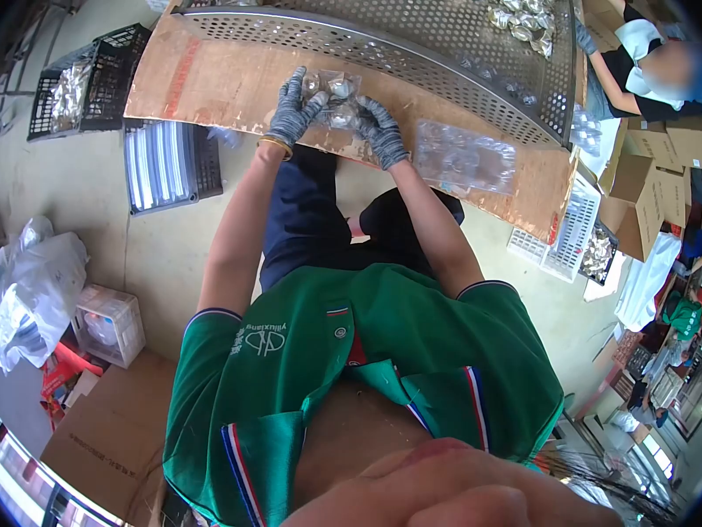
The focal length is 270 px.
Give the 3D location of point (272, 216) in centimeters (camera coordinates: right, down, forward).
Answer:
(-14.7, -8.8, 48.8)

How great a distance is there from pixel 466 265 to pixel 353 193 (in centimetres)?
67.5

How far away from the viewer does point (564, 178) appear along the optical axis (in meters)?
0.57

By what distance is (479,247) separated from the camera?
1.25 metres

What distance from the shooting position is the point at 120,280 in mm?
1008

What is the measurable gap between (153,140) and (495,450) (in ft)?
3.40

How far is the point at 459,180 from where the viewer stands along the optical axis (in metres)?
0.51

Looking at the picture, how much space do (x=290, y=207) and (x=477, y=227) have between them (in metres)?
1.03

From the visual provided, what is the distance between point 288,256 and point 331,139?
9.40 inches

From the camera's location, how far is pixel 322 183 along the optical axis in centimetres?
50.0

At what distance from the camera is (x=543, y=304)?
4.598 feet

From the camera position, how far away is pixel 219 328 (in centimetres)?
25.6

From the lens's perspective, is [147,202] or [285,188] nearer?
[285,188]

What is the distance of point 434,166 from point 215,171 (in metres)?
0.80

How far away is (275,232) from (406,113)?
1.156 feet

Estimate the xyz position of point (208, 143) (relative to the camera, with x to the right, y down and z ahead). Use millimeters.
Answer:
(-518, -442, 821)

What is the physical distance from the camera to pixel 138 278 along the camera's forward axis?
3.427 feet

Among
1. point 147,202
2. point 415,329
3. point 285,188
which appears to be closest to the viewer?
point 415,329

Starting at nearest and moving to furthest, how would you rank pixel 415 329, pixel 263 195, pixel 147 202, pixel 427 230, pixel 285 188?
pixel 415 329 → pixel 263 195 → pixel 427 230 → pixel 285 188 → pixel 147 202

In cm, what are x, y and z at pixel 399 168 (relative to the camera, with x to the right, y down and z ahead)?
(8.3, -16.3, 43.9)

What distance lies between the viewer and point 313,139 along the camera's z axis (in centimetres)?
47.5

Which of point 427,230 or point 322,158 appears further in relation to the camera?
point 322,158
